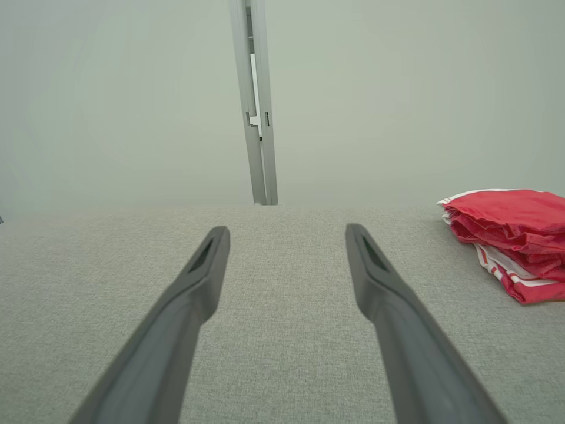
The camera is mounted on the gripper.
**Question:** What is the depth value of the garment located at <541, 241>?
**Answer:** About 0.274m.

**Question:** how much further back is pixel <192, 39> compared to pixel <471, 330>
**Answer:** About 0.467m.

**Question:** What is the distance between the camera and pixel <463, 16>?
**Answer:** About 0.626m.

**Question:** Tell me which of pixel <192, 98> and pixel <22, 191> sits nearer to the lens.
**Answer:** Pixel <192, 98>.

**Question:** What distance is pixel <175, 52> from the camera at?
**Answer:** About 0.738m.

